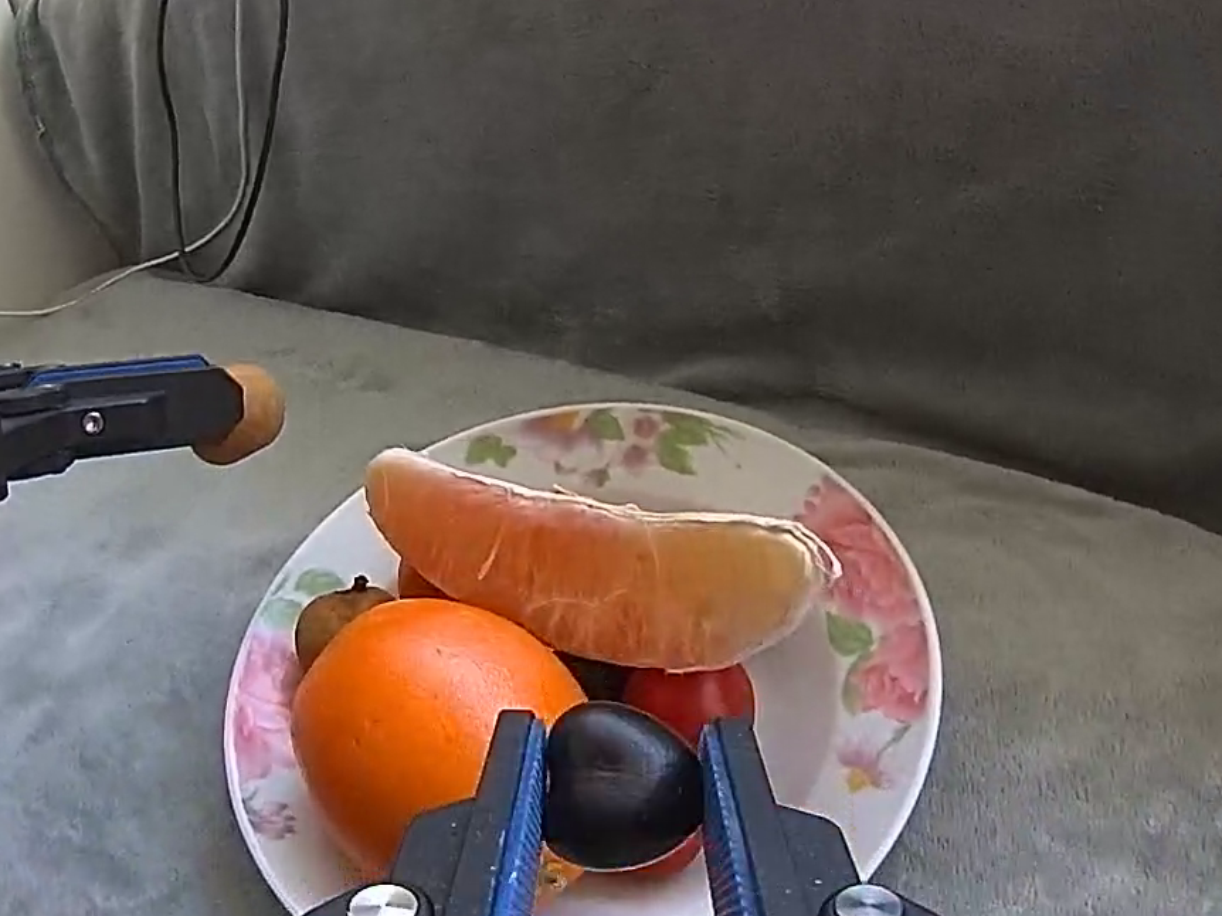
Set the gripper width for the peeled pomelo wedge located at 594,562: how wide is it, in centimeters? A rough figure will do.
4 cm

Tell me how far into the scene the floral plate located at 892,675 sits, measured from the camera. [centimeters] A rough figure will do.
20 cm

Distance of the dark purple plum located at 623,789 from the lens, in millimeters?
114 mm

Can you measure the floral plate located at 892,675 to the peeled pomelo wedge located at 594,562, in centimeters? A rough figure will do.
8 cm

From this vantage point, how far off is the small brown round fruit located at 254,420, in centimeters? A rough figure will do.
20 cm

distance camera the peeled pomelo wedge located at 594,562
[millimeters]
189 mm

